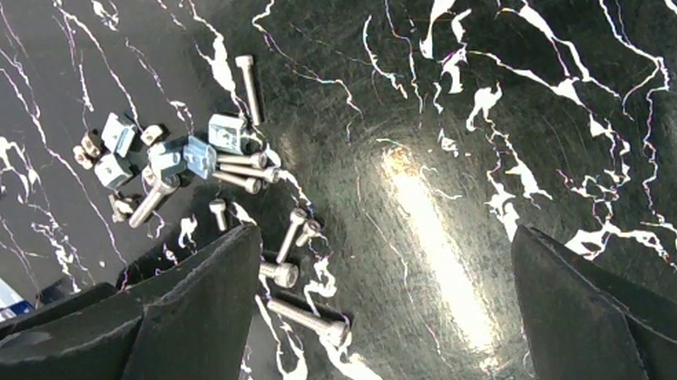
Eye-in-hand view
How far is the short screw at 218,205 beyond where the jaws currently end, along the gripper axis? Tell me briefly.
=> 9.4 cm ahead.
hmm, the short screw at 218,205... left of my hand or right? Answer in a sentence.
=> Pretty sure it's left.
